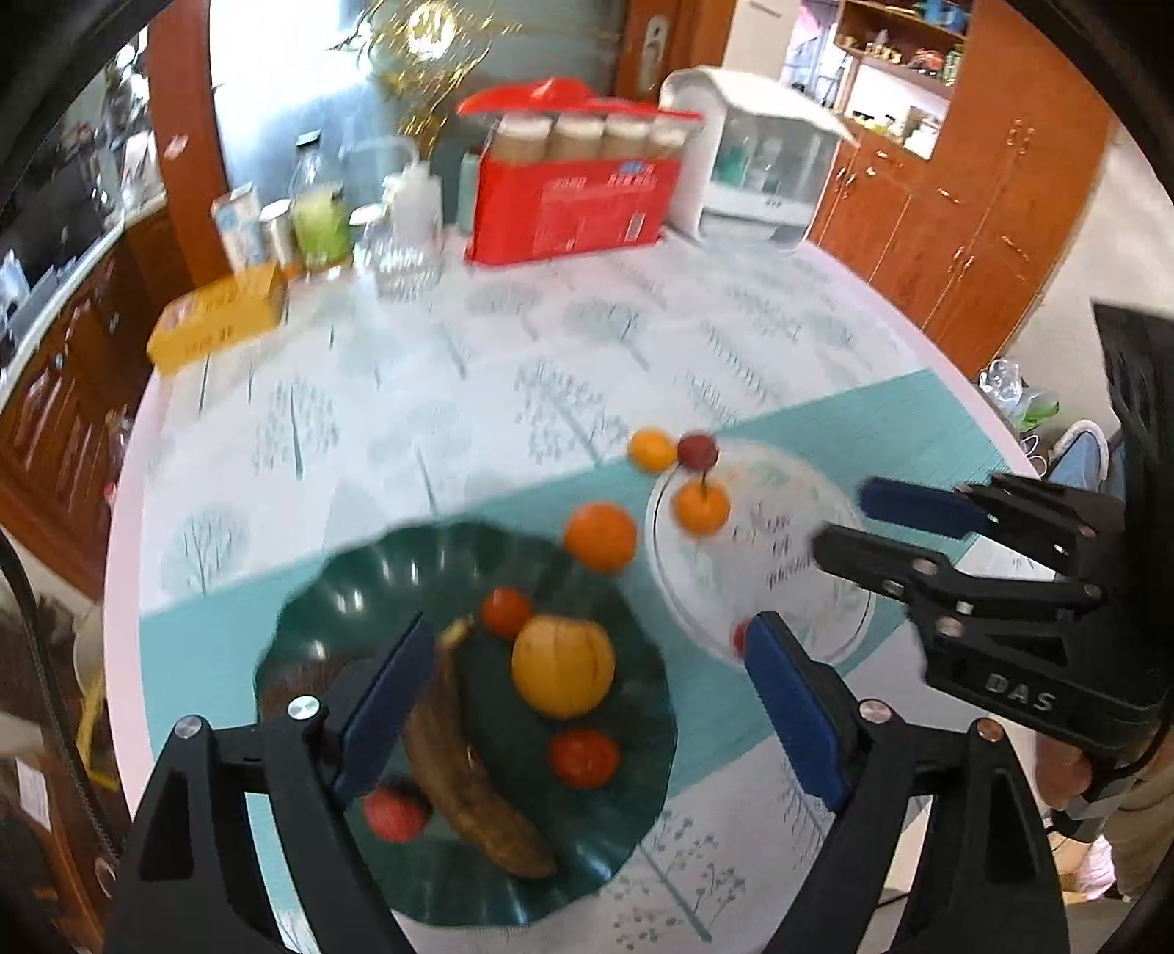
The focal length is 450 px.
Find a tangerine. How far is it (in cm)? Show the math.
Position in the image: (601, 531)
Edges: (575, 510), (628, 562)
Apparent size = √((628 − 575)² + (562 − 510)²) = 74 px
Real size ≈ 4.6 cm
Depth = focal length × real size ÷ apparent size = 450 × 4.6 ÷ 74 = 28.0 cm
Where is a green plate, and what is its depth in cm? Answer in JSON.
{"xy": [434, 571], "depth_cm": 26.5}
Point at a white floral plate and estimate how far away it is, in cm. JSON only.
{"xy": [735, 574], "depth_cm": 30.6}
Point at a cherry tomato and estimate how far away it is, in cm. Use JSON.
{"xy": [585, 759], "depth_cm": 20.1}
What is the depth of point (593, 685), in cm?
20.8
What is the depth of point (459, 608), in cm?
26.1
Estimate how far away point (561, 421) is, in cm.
36.6
